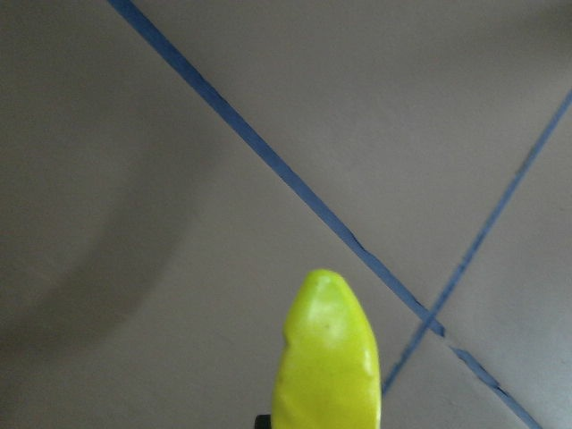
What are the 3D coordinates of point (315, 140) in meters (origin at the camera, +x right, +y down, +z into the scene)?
(0.018, -0.047, 0.256)

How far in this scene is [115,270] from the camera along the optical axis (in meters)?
0.23

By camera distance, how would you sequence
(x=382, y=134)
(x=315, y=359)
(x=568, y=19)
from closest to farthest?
1. (x=315, y=359)
2. (x=382, y=134)
3. (x=568, y=19)

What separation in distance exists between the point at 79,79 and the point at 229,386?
7.50 inches

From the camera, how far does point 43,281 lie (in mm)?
219

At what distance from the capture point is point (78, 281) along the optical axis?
224 millimetres

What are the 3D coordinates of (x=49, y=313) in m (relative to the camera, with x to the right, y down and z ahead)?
(-0.125, 0.051, 0.220)

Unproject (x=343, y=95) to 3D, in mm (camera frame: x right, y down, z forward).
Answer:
(36, -77, 262)

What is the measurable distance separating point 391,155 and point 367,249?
0.204 feet

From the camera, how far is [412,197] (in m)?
0.27

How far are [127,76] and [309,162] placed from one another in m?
0.12

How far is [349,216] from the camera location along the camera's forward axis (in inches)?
10.18

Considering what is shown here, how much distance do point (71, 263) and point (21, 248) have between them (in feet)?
0.08

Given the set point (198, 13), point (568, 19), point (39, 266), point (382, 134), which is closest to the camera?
point (39, 266)

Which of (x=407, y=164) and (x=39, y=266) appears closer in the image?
(x=39, y=266)

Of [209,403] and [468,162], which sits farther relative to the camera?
[468,162]

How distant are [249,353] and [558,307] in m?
0.22

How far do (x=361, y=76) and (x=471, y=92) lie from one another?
0.260ft

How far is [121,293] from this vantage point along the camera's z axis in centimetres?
22.9

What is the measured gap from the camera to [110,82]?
0.23 m

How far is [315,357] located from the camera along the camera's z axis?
0.13 m

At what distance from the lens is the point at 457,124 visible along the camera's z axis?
278 millimetres

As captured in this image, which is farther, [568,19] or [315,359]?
[568,19]
